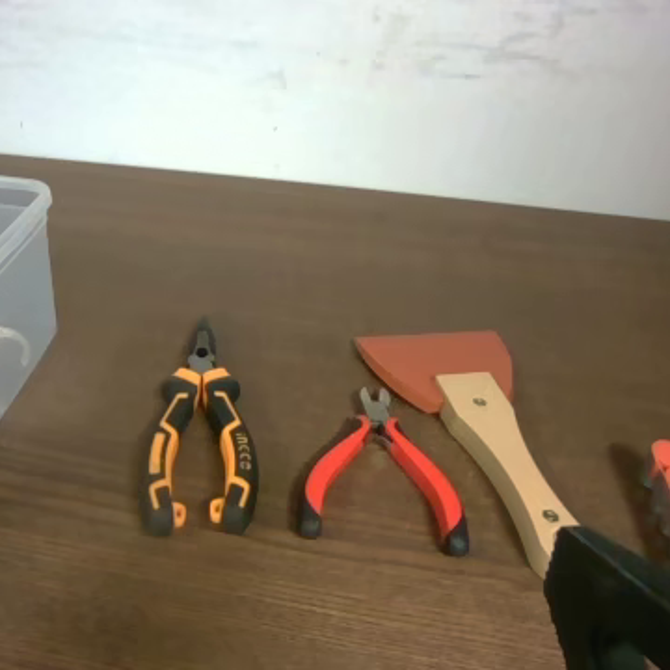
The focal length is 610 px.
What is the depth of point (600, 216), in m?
0.577
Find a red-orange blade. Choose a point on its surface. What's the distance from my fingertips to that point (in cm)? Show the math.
Where the fingertips would meet: at (250, 554), depth: about 9.5 cm
Red-orange blade: at (408, 360), depth: about 37.2 cm
Ahead = object depth - fingertip depth = 37.2 - 9.5 = 27.7 cm
Right of the fingertips: about 9.7 cm
Down from the fingertips: about -1.8 cm
Total distance = sqrt(ahead^2 + right^2 + down^2) = sqrt(27.7^2 + 9.7^2 + (-1.8)^2) = 29.4 cm
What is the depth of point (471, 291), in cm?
45.9
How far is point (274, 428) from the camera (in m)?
0.335
